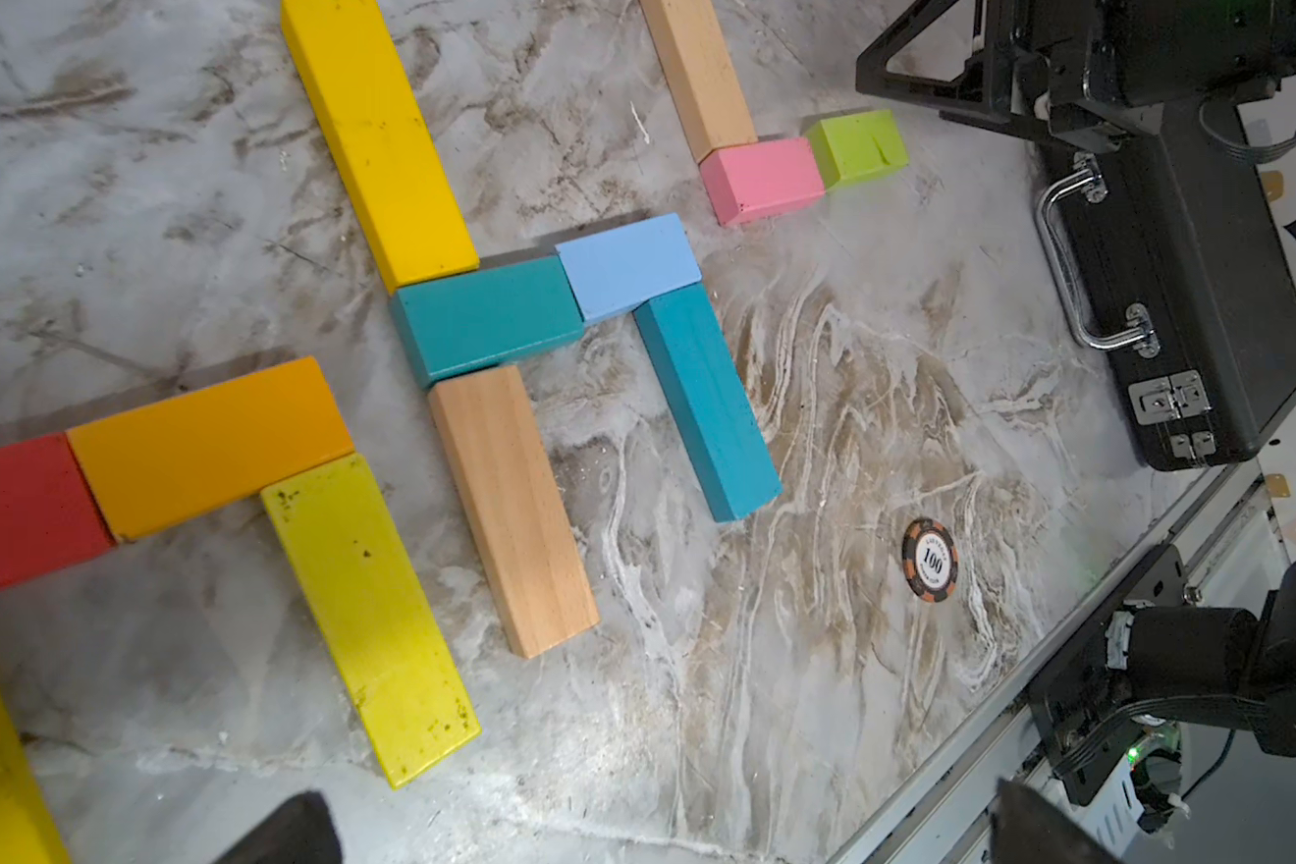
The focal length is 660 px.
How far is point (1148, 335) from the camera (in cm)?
44.4
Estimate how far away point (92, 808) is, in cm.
16.6
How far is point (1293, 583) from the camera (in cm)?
33.3
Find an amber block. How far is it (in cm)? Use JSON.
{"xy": [211, 443], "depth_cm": 17.9}
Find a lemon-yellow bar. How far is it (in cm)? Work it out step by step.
Position in the image: (371, 617)
Edge pixels: (309, 469), (439, 762)
Apparent span = sqrt((439 - 309)^2 + (762 - 469)^2) = 321 px
Physical span ≈ 8.9 cm
Depth = focal length * physical span / apparent span = 660 * 8.9 / 321 = 18.3 cm
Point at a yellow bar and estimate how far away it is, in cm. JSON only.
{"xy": [380, 135], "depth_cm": 21.5}
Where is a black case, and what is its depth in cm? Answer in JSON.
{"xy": [1180, 296], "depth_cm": 42.7}
